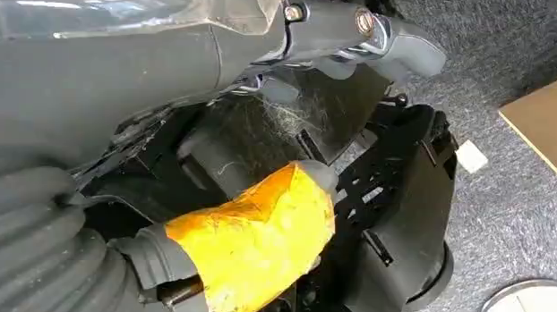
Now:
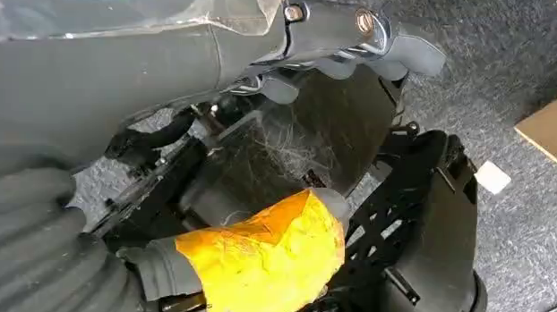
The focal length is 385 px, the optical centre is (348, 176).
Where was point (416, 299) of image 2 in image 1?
[390, 260]
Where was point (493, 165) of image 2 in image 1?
[473, 145]
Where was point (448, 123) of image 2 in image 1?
[435, 99]
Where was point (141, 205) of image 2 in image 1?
[147, 146]
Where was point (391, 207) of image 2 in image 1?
[374, 174]
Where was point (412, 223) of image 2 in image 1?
[393, 190]
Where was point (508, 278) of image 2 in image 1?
[472, 253]
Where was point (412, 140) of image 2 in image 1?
[400, 112]
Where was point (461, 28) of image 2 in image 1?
[460, 5]
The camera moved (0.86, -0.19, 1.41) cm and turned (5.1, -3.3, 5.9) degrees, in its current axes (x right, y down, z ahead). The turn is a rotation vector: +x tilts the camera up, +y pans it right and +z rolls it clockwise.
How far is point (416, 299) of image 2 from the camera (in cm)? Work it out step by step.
In image 1: (390, 260)
Lens distortion: small
With the camera's turn undone = (390, 260) rotated by (-5.1, 3.3, -5.9) degrees = (424, 291)
Disparity in x = 424 − 416 = 8 px, too small to triangulate
Estimated depth ≈ 33.2 cm
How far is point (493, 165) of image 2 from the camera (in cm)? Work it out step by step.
In image 1: (473, 145)
Lens distortion: small
With the camera's turn undone = (473, 145) rotated by (-5.1, 3.3, -5.9) degrees = (495, 165)
Disparity in x = 495 − 493 = 2 px, too small to triangulate
Estimated depth ≈ 93.7 cm
